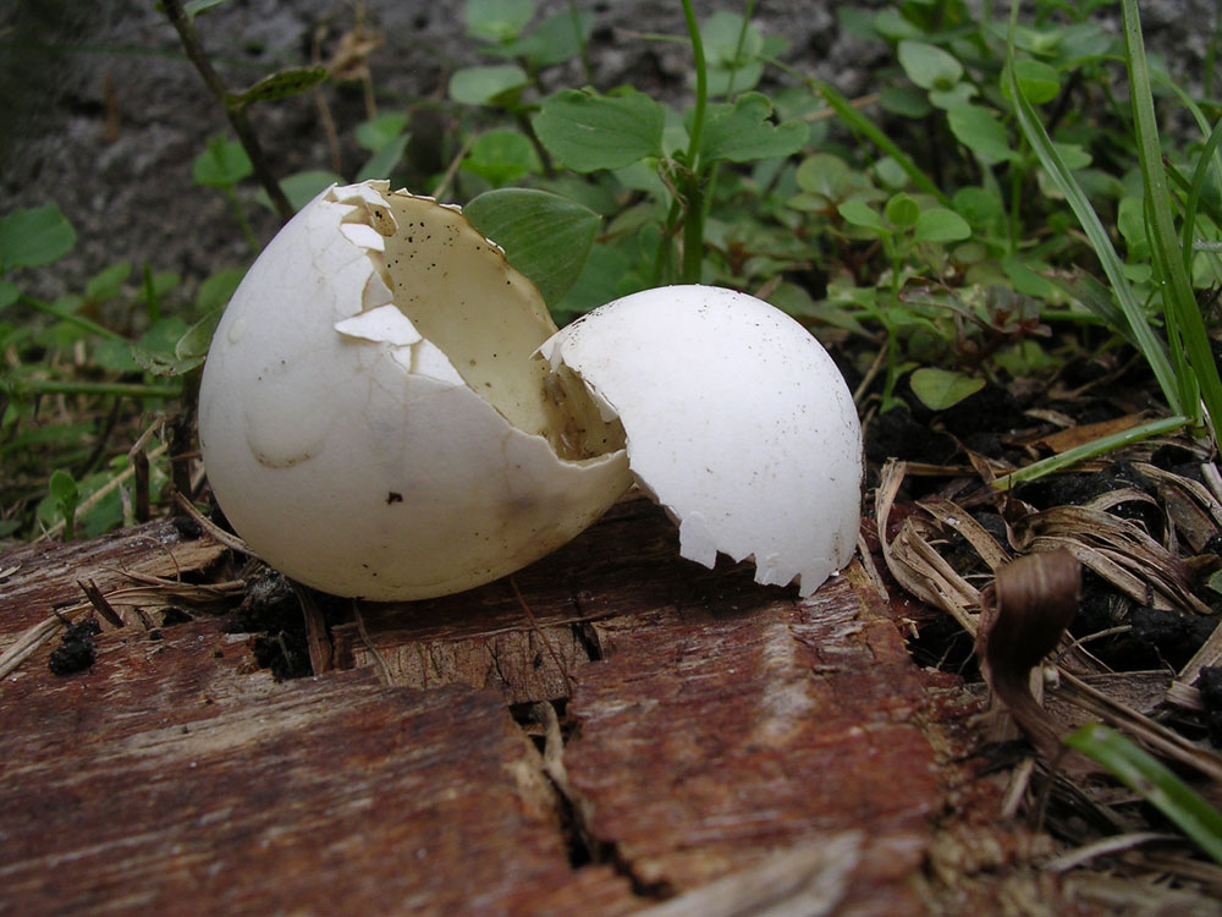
Which is at a greater distance from the camera, the dried brown leaf at pixel (1028, 635) or the plant stem at pixel (1091, 451)? plant stem
camera to the green grass blade at pixel (1094, 235) distance pls
Report lengths in cm. Just the number. 18
